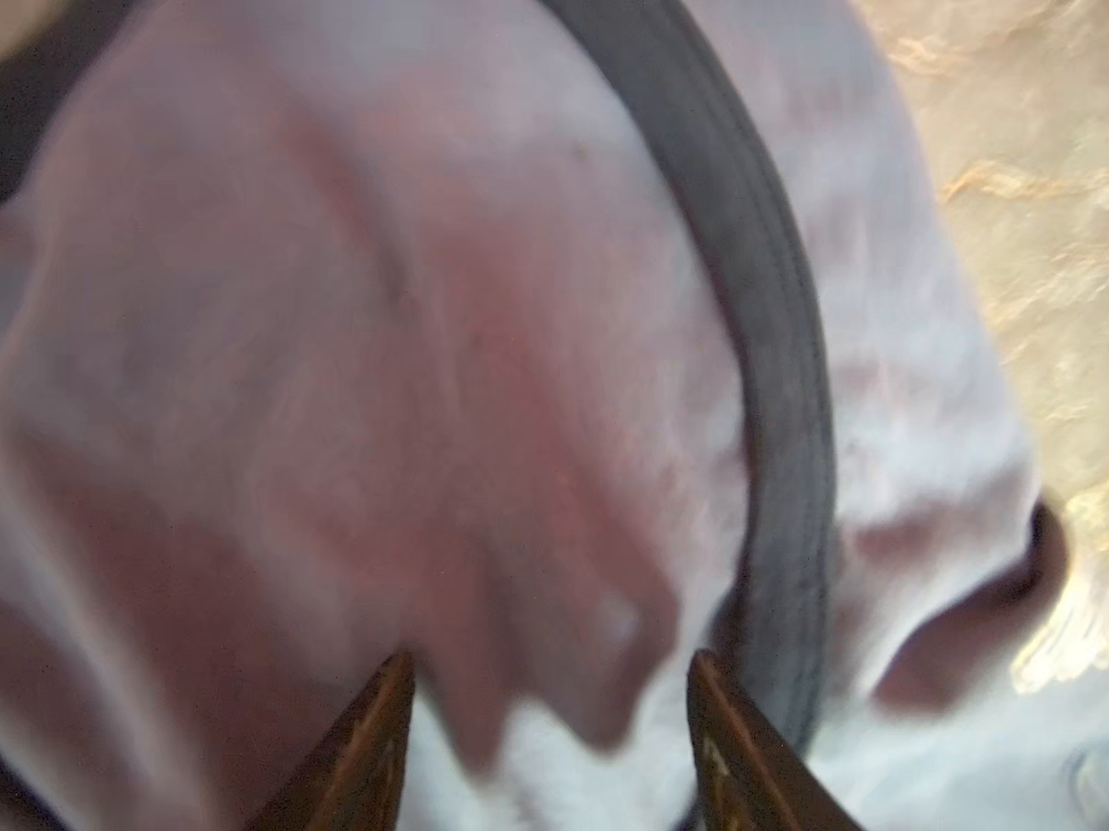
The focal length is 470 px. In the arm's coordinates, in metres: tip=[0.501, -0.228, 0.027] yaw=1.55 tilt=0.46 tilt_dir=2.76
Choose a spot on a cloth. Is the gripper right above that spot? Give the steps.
Cloth: pixel (316, 379)
Where the gripper would land: (546, 659)
Error right in the picture ≈ -0.045 m
Error up in the picture ≈ 0.056 m
Picture right, in the arm's axes = (cos(yaw), sin(yaw)) = (cos(1.55), sin(1.55)) = (0.021, 1.000)
Picture up, in the arm's axes = (-sin(yaw), cos(yaw)) = (-1.000, 0.021)
Move = error right × picture right + error up × picture up = -0.045 × (0.021, 1.000) + 0.056 × (-1.000, 0.021) = (-0.057, -0.044) m
Target = tip + move = (0.501, -0.228) + (-0.057, -0.044) = (0.444, -0.272) m
Length of the move = √((-0.057)² + (-0.044)²) = 0.072 m
Lined up (within 0.02 m)? 0.072 ≥ 0.02, so no
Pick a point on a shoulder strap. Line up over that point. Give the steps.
Shoulder strap: pixel (732, 226)
Where the gripper would land: (546, 659)
Error right in the picture ≈ 0.039 m
Error up in the picture ≈ 0.087 m
Picture right, in the arm's axes = (cos(yaw), sin(yaw)) = (cos(1.55), sin(1.55)) = (0.021, 1.000)
Picture up, in the arm's axes = (-sin(yaw), cos(yaw)) = (-1.000, 0.021)
Move = error right × picture right + error up × picture up = 0.039 × (0.021, 1.000) + 0.087 × (-1.000, 0.021) = (-0.086, 0.041) m
Target = tip + move = (0.501, -0.228) + (-0.086, 0.041) = (0.415, -0.187) m
Length of the move = √((-0.086)² + 0.041²) = 0.095 m
Lined up already (within 0.02 m)? 0.095 ≥ 0.02, so no
